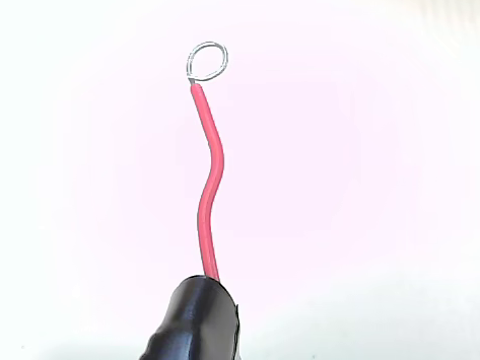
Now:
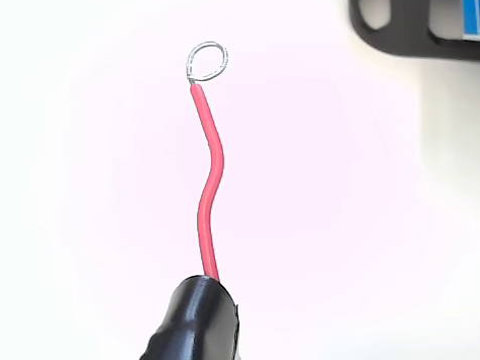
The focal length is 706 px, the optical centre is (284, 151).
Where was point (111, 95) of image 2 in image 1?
out of view
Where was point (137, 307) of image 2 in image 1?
[46, 176]
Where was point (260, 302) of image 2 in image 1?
[177, 158]
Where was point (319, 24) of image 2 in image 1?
out of view
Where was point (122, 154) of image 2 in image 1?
[31, 22]
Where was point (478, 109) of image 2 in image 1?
out of view
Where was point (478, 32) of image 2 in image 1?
out of view
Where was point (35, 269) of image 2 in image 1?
out of view
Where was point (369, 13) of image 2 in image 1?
out of view
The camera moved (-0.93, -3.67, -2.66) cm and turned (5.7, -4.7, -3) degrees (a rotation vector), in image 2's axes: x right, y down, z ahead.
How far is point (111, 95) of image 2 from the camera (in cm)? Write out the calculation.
Match in image 1: out of view, so can't triangulate
Estimated depth: about 36.3 cm
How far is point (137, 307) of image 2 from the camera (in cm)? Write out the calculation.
Match in image 1: (46, 176)
Lens distortion: too large to triangulate
Estimated depth: about 29.6 cm
